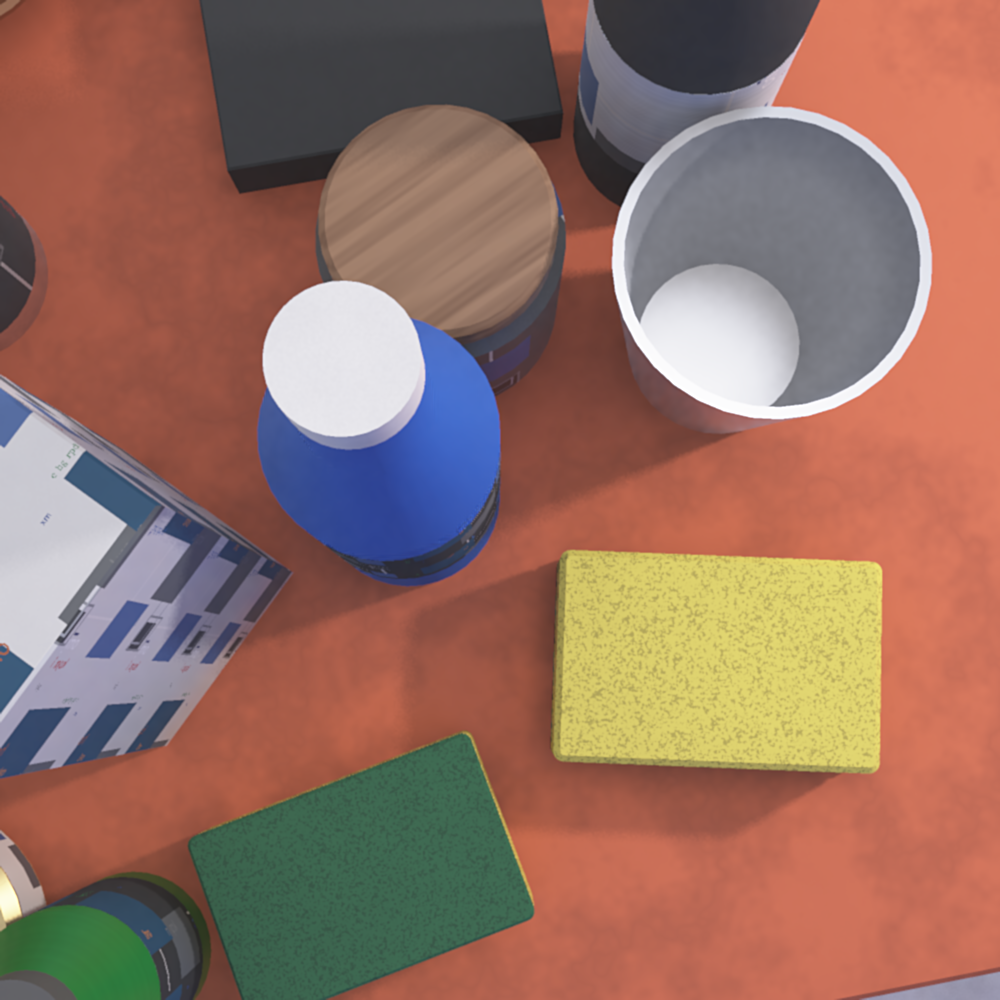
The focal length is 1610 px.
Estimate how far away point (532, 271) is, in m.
0.439
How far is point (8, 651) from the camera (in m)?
0.321
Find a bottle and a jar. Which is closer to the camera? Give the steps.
Bottle: pixel (379, 435), depth ≈ 31.3 cm
Jar: pixel (450, 231), depth ≈ 44.1 cm
Depths: 31.3 < 44.1
Closer to the camera: bottle
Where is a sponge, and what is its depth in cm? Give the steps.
Position in the image: (717, 661)
Endpoints: (554, 655), (880, 668)
Apparent span = √((880 − 554)² + (668 − 655)²) = 326 px
Actual span ≈ 10.0 cm
Depth = focal length × actual span ÷ apparent span = 1610 × 10.0 ÷ 326 = 49.4 cm
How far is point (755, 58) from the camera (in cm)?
41.1
